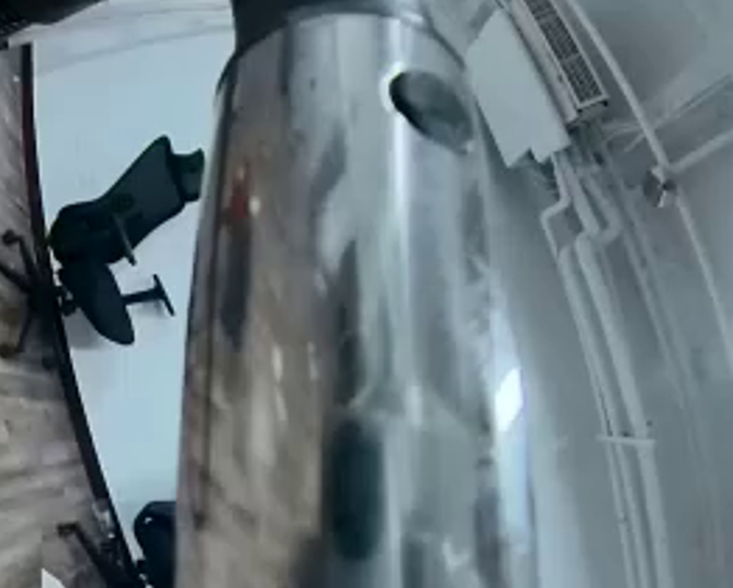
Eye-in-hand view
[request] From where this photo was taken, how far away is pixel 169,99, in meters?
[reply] 2.324 m
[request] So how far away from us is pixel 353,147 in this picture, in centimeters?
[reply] 8.0 cm
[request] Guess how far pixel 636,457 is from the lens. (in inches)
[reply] 73.9 in
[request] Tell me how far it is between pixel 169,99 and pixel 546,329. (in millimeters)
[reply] 2600 mm
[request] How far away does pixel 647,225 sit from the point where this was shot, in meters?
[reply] 2.133 m
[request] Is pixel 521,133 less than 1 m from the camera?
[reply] no
